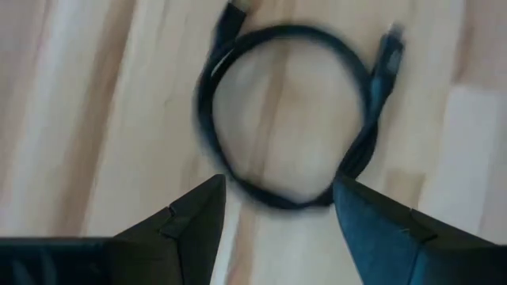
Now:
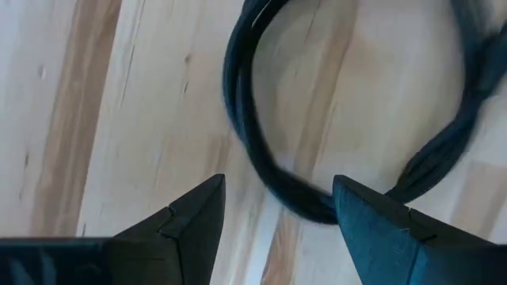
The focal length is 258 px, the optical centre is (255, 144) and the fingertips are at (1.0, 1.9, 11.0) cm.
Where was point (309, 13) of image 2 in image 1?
[252, 65]
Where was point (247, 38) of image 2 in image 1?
[208, 83]
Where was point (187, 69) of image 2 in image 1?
[166, 109]
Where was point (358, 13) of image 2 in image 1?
[287, 65]
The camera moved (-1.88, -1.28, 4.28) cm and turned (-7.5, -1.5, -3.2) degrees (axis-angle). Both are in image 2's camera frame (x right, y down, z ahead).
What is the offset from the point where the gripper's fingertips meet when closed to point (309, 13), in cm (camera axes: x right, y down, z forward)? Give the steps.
Match in image 1: (252, 65)
Lens distortion: small
With the camera's turn undone = (252, 65) rotated by (7.5, 1.5, 3.2) degrees = (264, 26)
Shift in x = 264 - 309 = -45 px
Pixels from centre = 264 - 255 = 9 px
Depth = (focal length · move right - pixels from centre · move ahead) / shift = (258 · (-1.88) - 9 · 4.28) / (-45) = (-485.04 - 38.52) / (-45) = -523.56 / (-45) = 11.6 cm
Right of the camera = (x - centre x) · depth / focal length = (309 - 255) · 11.6 / 258 = 2.4 cm
Down from the camera = (y - centre y) · depth / focal length = (13 - 144) · 11.6 / 258 = -5.9 cm
From the fingertips = (right, down, depth) - fingertips = (2.4, -5.9, 11.6) - (1.0, 1.9, 11.0) = (1.4, -7.8, 0.6) cm
Would closing now pinch that exact spot? no
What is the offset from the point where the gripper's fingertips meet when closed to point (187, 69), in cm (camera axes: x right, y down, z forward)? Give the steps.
Match in image 1: (166, 109)
Lens distortion: small
With the camera's turn undone = (166, 109) rotated by (7.5, 1.5, 3.2) degrees = (174, 69)
Shift in x = 174 - 187 = -13 px
Pixels from centre = 174 - 255 = -81 px
Depth = (focal length · move right - pixels from centre · move ahead) / shift = (258 · (-1.88) - (-81) · 4.28) / (-13) = (-485.04 - (-346.68)) / (-13) = -138.36 / (-13) = 10.6 cm
Right of the camera = (x - centre x) · depth / focal length = (187 - 255) · 10.6 / 258 = -2.8 cm
Down from the camera = (y - centre y) · depth / focal length = (69 - 144) · 10.6 / 258 = -3.1 cm
From the fingertips = (right, down, depth) - fingertips = (-2.8, -3.1, 10.6) - (1.0, 1.9, 11.0) = (-3.8, -5.0, -0.4) cm
Would closing now pinch that exact spot? no
